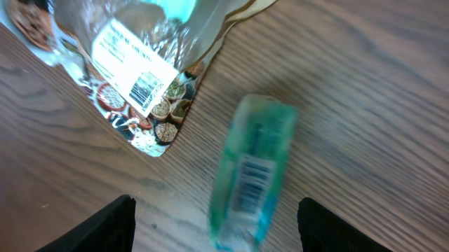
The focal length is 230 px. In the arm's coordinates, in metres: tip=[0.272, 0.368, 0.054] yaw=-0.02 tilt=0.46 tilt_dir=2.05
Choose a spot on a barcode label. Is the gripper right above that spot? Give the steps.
Barcode label: pixel (253, 184)
Going straight down, the gripper lands at: (228, 197)
Offset right in the picture ≈ 0.012 m
Offset up in the picture ≈ 0.006 m
Picture right, in the arm's axes = (cos(yaw), sin(yaw)) = (cos(-0.02), sin(-0.02)) = (1.000, -0.020)
Picture up, in the arm's axes = (-sin(yaw), cos(yaw)) = (0.020, 1.000)
Move = offset right · picture right + offset up · picture up = 0.012 · (1.000, -0.020) + 0.006 · (0.020, 1.000) = (0.012, 0.006) m
Goal = tip + move = (0.272, 0.368) + (0.012, 0.006) = (0.284, 0.374) m
Distance to move = √(0.012² + 0.006²) = 0.013 m
Lined up (within 0.02 m)? 0.013 < 0.02, so yes
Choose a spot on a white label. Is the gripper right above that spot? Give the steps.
White label: pixel (131, 66)
Going straight down, the gripper lands at: (228, 197)
Offset right in the picture ≈ -0.062 m
Offset up in the picture ≈ 0.068 m
Picture right, in the arm's axes = (cos(yaw), sin(yaw)) = (cos(-0.02), sin(-0.02)) = (1.000, -0.020)
Picture up, in the arm's axes = (-sin(yaw), cos(yaw)) = (0.020, 1.000)
Move = offset right · picture right + offset up · picture up = -0.062 · (1.000, -0.020) + 0.068 · (0.020, 1.000) = (-0.061, 0.069) m
Goal = tip + move = (0.272, 0.368) + (-0.061, 0.069) = (0.211, 0.437) m
Distance to move = √((-0.061)² + 0.069²) = 0.092 m
Lined up (within 0.02 m)? 0.092 ≥ 0.02, so no
